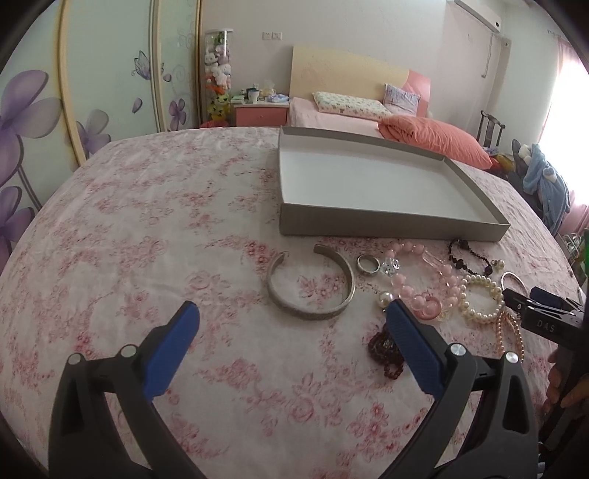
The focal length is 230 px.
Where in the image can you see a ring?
(368, 265)

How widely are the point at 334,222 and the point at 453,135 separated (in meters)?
1.39

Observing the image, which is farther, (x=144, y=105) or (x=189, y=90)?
(x=189, y=90)

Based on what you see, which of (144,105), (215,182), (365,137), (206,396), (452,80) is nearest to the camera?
(206,396)

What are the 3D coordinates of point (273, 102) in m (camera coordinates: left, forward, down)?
(0.172, 1.666, -1.171)

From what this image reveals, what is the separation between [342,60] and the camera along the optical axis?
1.57m

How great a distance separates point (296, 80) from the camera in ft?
5.57

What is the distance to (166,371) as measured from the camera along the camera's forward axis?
64 mm

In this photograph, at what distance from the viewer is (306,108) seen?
1.60m

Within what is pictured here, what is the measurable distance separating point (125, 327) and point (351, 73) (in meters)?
2.34

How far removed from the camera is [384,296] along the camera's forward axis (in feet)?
0.52

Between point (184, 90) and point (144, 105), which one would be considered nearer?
point (144, 105)

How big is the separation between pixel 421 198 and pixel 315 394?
0.914 ft

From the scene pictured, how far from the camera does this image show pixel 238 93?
178.1cm

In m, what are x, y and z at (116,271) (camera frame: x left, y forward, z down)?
(0.157, 0.154, 0.027)

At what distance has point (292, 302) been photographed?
6.21 inches

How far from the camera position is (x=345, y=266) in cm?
17.9

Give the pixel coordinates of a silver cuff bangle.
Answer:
[313,290]

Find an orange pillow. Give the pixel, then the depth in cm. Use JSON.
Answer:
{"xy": [434, 142], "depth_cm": 99.4}

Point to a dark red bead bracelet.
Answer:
(385, 349)

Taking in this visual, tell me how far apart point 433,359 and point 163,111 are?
5.583 ft
